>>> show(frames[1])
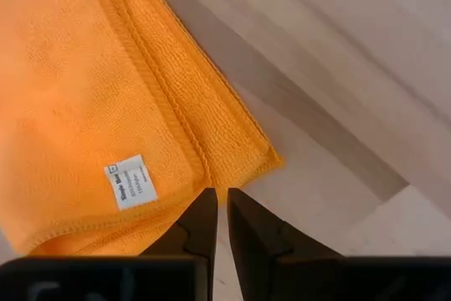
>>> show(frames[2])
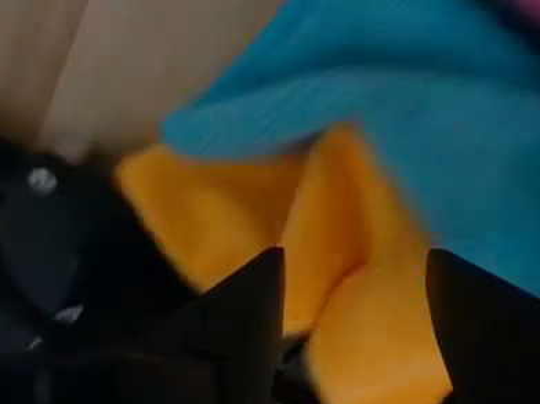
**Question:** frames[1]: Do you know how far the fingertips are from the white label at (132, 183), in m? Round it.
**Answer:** 0.06 metres

